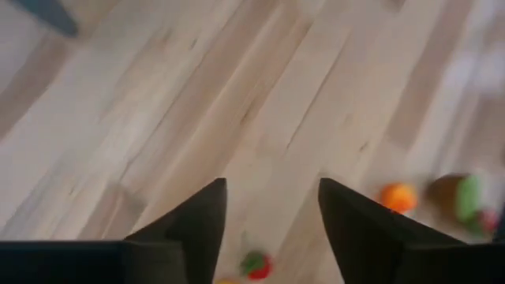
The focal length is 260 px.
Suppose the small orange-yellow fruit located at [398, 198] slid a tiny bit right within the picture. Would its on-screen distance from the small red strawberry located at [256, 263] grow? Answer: yes
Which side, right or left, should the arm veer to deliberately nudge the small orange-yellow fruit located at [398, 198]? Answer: right
